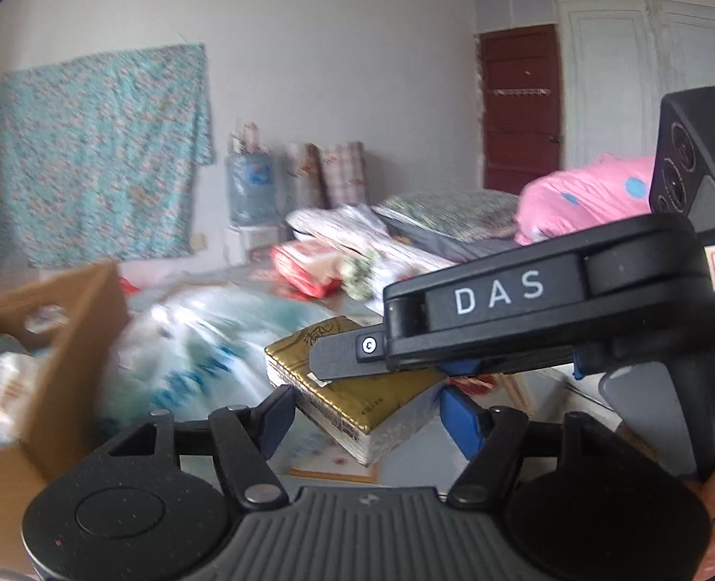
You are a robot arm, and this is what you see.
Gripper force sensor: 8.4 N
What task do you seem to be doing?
Moving a gold packet
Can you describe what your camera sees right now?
My black gripper is holding a gold and white packet in a cluttered room. A cardboard box and a translucent plastic bag are on the left, with a patterned teal cloth hanging on the wall behind them. Further back are a blue water bottle, assorted bundles of fabric and a dark red door.
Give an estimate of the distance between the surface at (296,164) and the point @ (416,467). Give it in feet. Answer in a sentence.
The estimated distance from the point @ (416,467) to the surface at (296,164) is 6 ft.
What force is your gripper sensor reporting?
My gripper force sensor reports 8.4 N.
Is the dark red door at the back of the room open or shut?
The dark red door is shut.
